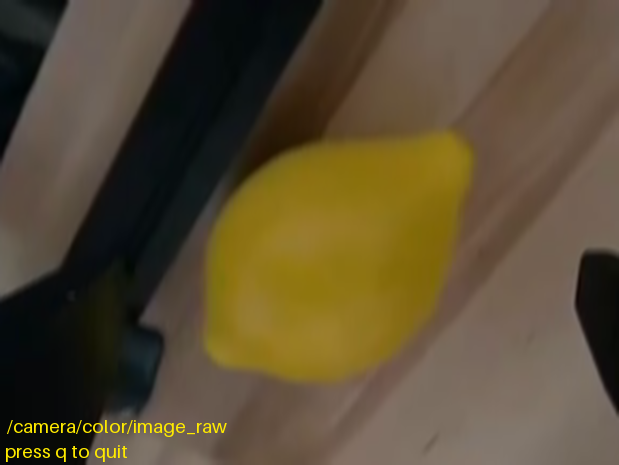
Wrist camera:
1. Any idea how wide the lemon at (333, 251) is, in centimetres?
about 4.5 centimeters
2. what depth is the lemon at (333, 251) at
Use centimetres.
about 11.8 centimeters
